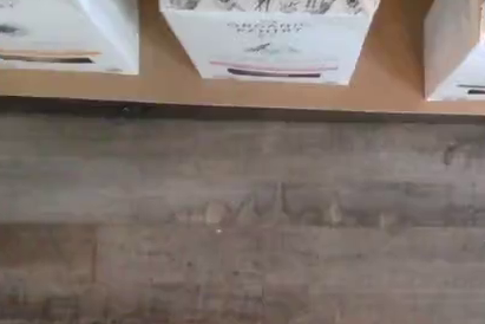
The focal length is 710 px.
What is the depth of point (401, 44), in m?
0.583
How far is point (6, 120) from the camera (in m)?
0.639
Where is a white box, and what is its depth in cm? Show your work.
Pixel: (253, 17)
Edge pixels: (166, 18), (372, 18)
Size in the image = 372 - 166 = 206 px
True size ≈ 11.8 cm
Depth = focal length · true size / size in the image = 710 · 11.8 / 206 = 40.7 cm
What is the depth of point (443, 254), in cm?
65.4
